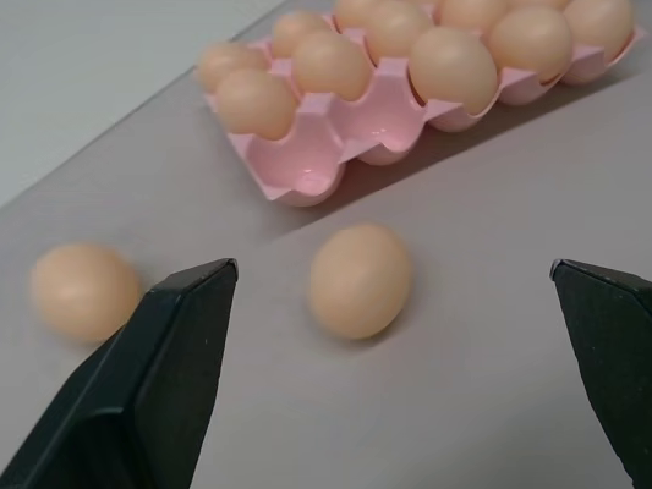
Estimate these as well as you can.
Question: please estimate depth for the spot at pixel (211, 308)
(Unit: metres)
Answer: The spot at pixel (211, 308) sits about 0.085 m away.

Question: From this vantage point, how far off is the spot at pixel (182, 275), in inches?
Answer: Roughly 3.4 in.

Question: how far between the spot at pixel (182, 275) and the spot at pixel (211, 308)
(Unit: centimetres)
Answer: About 0.8 cm, straight-line.

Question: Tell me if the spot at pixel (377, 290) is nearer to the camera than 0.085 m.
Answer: No.

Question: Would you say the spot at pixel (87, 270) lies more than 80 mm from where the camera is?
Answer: Yes.

